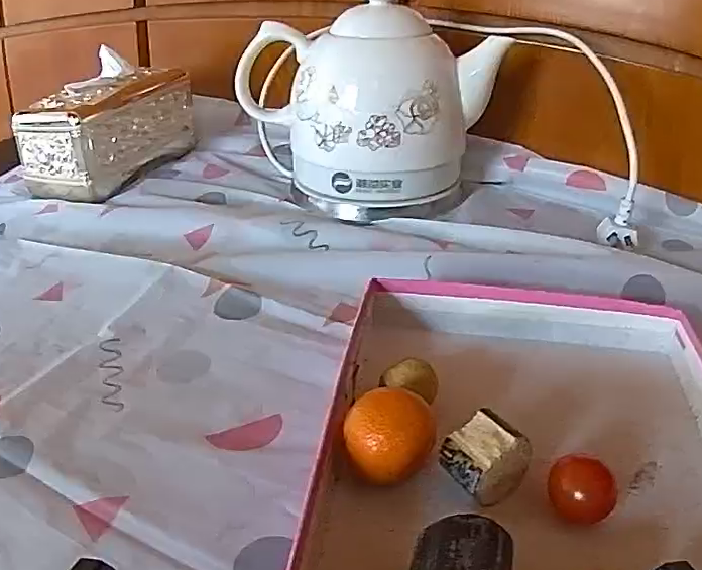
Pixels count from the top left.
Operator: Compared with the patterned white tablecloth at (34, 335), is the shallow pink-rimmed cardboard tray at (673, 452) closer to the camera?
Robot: Yes
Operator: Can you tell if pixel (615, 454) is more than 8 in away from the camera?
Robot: Yes
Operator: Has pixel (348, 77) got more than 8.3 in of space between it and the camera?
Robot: Yes
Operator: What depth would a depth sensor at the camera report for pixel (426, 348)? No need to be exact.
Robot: About 13 in.
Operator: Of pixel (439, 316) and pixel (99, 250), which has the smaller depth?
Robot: Pixel (439, 316) is closest.
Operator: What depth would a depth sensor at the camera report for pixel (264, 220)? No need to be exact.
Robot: 19 in from the camera.
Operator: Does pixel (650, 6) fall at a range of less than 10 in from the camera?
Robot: No
